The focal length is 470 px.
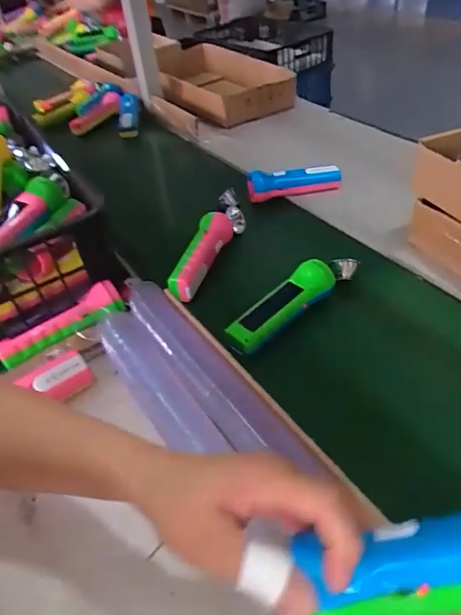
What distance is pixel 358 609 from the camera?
0.220 m

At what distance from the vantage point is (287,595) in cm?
22.0

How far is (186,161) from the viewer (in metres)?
1.080

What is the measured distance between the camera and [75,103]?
4.028ft

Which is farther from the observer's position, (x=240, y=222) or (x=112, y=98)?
(x=112, y=98)

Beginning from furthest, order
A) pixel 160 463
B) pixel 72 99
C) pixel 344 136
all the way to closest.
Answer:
pixel 72 99, pixel 344 136, pixel 160 463

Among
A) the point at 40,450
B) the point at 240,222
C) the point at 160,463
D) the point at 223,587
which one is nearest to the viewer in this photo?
the point at 160,463

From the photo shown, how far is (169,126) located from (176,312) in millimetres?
706

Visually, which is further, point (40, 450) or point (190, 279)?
point (190, 279)

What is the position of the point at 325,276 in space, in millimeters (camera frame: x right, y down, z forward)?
(119, -39, 597)

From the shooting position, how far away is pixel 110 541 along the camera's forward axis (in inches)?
16.30

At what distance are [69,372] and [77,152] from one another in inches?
33.10

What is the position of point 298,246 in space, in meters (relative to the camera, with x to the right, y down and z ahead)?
(0.113, -0.100, 0.783)

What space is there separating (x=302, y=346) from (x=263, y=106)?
0.634m

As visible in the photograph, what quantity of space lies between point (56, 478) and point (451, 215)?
54.4cm

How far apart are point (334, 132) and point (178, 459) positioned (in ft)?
3.101

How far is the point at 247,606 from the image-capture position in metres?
0.364

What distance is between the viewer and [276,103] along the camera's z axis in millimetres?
1100

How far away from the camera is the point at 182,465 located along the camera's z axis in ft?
0.901

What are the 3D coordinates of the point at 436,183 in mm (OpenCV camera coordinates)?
(266, -160, 612)

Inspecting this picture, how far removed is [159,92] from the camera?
1.208m

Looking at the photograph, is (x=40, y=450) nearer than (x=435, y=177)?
Yes

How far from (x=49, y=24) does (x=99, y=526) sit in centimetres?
243.8
